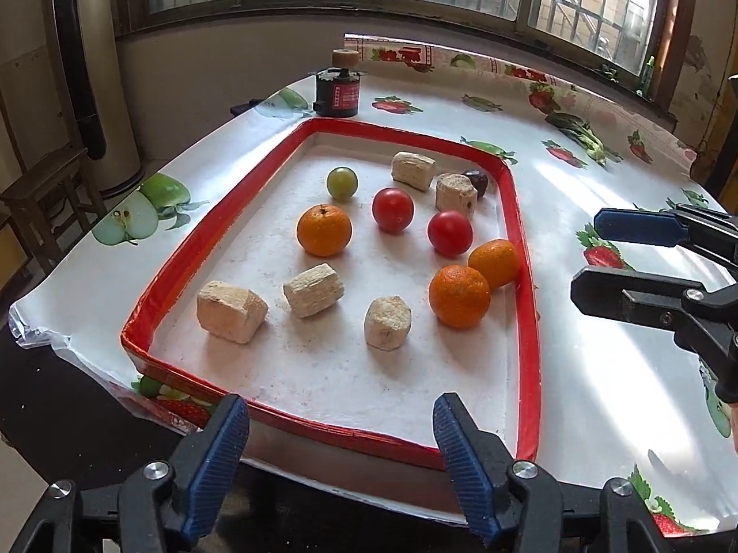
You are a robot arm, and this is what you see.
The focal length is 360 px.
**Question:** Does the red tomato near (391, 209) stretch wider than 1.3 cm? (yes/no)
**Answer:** Yes.

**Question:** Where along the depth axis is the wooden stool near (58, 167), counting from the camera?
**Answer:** 98.3 cm.

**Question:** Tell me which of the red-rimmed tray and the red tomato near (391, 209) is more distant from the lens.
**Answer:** The red tomato.

